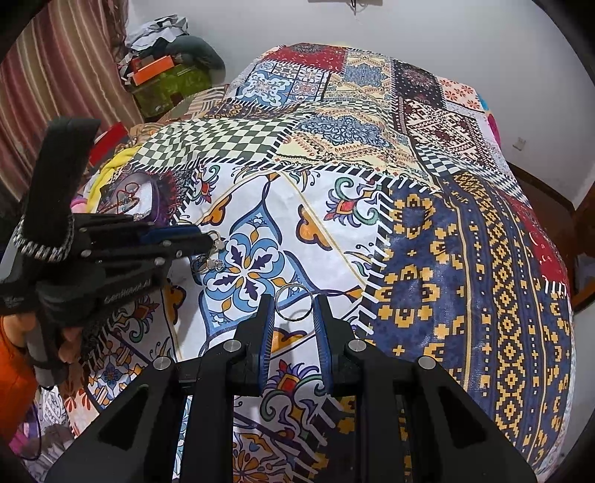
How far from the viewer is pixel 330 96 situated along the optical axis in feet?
1.46

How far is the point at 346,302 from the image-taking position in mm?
147

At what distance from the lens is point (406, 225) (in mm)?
163

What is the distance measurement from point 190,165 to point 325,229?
18.3 cm

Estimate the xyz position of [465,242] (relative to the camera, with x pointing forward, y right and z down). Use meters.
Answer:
(0.121, 0.118, -0.002)

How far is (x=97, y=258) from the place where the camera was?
103 millimetres

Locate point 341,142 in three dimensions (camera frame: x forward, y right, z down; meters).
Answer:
(0.231, 0.056, -0.114)

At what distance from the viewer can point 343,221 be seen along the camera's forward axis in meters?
0.17

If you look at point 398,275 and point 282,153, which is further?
point 282,153

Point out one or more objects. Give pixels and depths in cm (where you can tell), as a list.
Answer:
- plain silver ring (294, 302)
- trinket (219, 245): 19.5 cm

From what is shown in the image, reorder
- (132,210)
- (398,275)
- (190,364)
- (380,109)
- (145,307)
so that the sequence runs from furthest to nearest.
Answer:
(380,109), (132,210), (145,307), (398,275), (190,364)

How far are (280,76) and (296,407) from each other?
652mm

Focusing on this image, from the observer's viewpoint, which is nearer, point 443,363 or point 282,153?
point 443,363

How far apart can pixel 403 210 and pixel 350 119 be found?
0.717 feet

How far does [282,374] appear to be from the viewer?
0.418 feet

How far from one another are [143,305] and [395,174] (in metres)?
0.25

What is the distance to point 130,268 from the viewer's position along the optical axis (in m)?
0.12

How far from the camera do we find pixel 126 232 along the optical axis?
0.503 feet
